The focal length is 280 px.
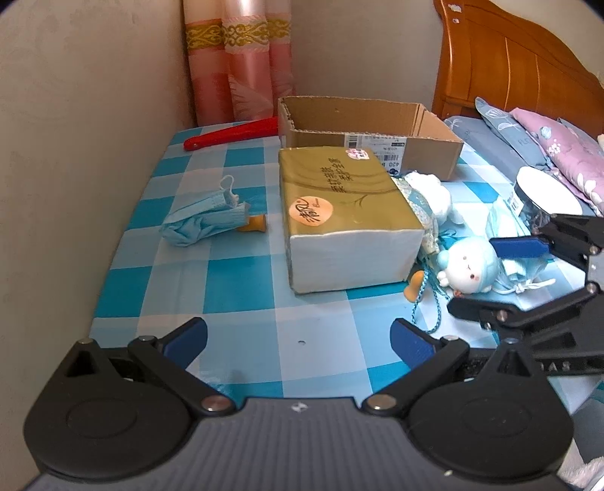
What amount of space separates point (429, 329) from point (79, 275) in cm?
28.9

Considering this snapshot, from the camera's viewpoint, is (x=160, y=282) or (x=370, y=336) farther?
(x=160, y=282)

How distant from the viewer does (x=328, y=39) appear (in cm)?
88.9

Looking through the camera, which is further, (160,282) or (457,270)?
(160,282)

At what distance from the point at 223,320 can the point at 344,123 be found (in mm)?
345

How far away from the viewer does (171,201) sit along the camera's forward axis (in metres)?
0.31

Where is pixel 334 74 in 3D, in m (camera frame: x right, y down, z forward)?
(0.149, -0.754, 1.001)

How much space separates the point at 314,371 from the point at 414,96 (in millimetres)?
1331

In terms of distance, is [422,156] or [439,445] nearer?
[439,445]

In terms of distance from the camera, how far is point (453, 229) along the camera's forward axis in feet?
0.89

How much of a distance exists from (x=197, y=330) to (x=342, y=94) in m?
1.22

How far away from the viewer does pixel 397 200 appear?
0.20 metres

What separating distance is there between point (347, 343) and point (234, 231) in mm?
152

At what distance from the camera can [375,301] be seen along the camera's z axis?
0.21 m

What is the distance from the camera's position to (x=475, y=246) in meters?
0.19

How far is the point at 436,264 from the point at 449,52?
112.5cm

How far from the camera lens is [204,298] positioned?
0.703 feet

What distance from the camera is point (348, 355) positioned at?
0.595ft

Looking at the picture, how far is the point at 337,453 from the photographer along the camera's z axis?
4.2cm

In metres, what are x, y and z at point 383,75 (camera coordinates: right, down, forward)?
(0.373, -0.784, 1.013)

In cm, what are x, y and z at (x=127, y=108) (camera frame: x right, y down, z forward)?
(-21.4, -18.2, 27.0)

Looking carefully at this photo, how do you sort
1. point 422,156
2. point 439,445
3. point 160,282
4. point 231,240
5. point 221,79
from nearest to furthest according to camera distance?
point 439,445 < point 160,282 < point 231,240 < point 422,156 < point 221,79

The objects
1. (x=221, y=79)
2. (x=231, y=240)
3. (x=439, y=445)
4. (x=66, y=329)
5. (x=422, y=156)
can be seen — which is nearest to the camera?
(x=439, y=445)
